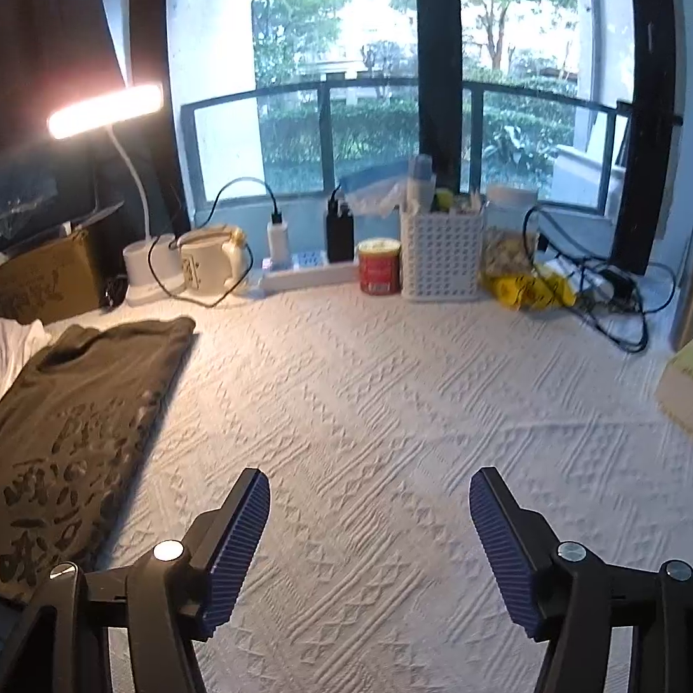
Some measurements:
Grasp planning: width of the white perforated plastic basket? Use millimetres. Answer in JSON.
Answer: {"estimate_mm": 95}
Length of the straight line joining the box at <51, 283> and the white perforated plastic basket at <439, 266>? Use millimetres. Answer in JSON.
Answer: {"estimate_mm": 573}
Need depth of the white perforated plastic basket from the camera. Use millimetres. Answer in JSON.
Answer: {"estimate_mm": 452}
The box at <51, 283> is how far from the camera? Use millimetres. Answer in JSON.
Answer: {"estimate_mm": 445}
